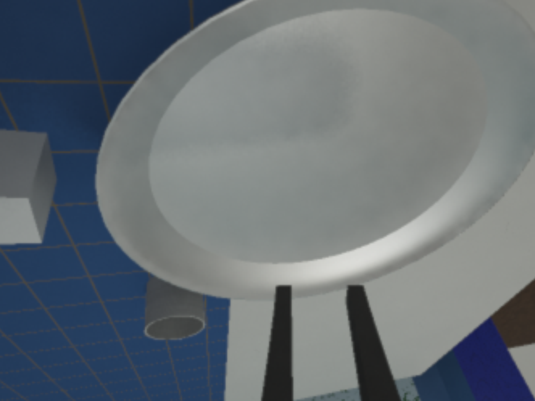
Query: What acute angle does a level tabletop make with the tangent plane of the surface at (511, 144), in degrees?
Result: ~42 degrees
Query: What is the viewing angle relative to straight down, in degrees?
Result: ~51 degrees
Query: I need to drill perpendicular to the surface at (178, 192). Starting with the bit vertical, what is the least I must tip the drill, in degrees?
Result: ~0 degrees
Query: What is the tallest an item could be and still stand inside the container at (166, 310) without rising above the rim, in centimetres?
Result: ~2.9 centimeters
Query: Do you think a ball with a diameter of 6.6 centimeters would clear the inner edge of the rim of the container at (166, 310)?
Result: no
